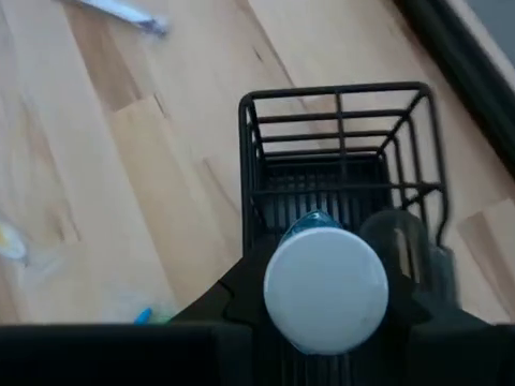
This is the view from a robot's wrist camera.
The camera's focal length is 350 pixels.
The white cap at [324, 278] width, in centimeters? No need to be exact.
Approximately 2 cm.
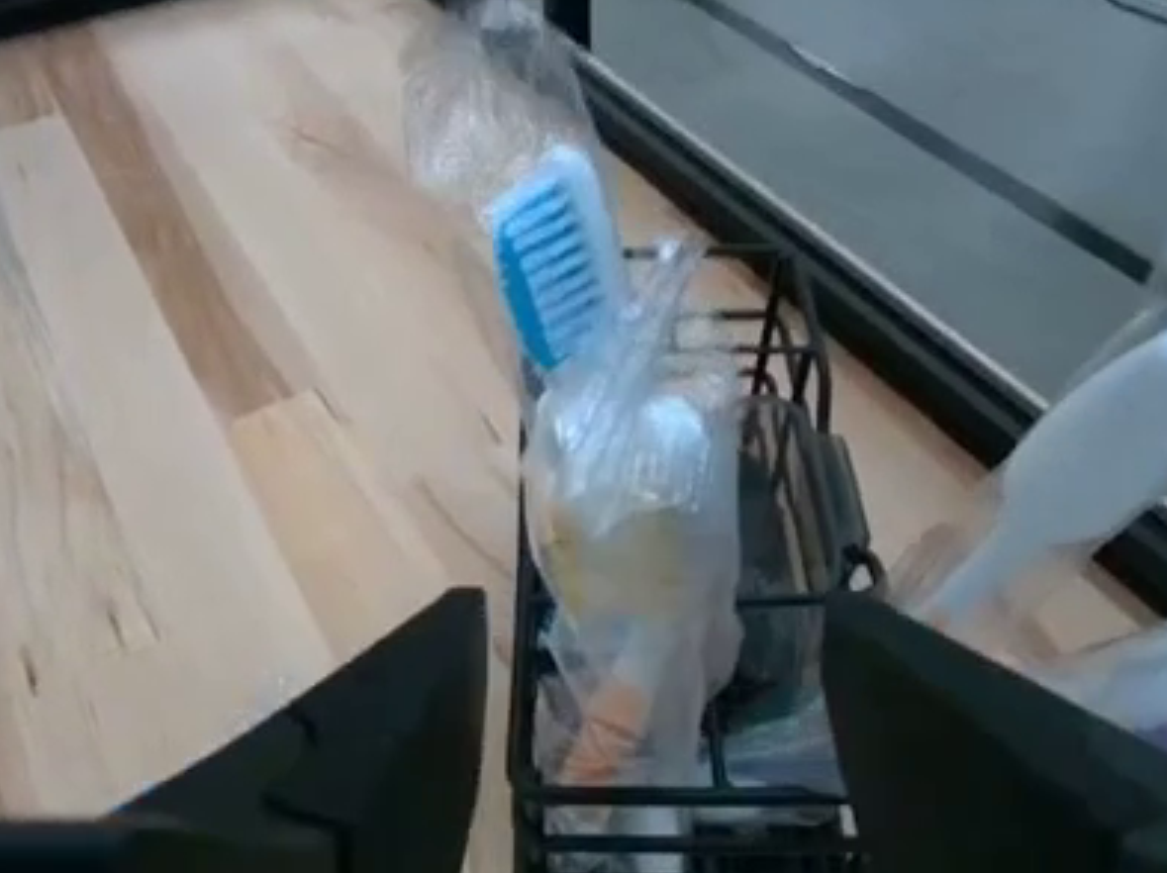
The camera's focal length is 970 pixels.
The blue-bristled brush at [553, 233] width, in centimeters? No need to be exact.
Approximately 2 cm.
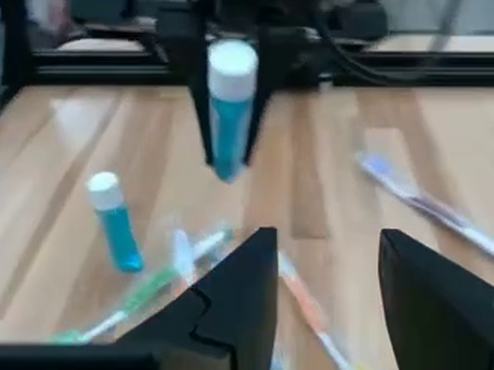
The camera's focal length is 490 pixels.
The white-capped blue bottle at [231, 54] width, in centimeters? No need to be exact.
Approximately 2 cm.
